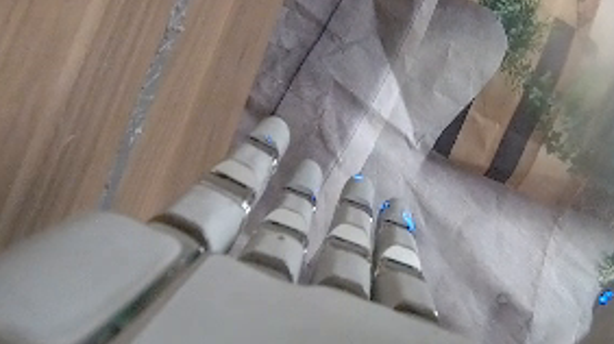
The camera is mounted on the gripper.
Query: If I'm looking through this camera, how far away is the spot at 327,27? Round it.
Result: I'd say 58 cm.
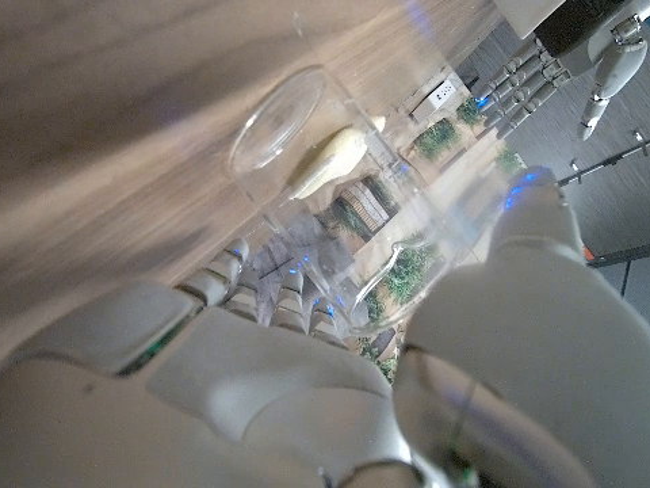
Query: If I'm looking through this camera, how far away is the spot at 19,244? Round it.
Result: I'd say 7 cm.
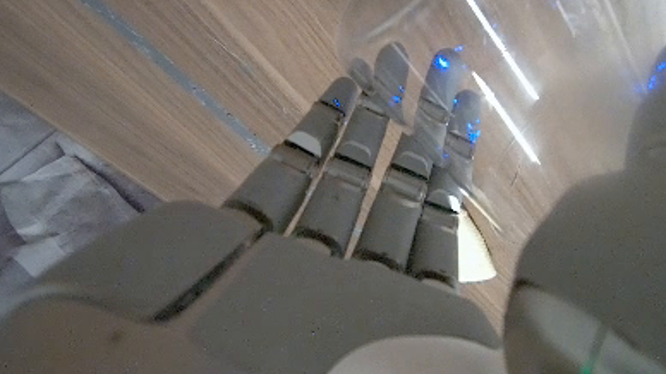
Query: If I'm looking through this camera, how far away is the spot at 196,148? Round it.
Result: I'd say 41 cm.
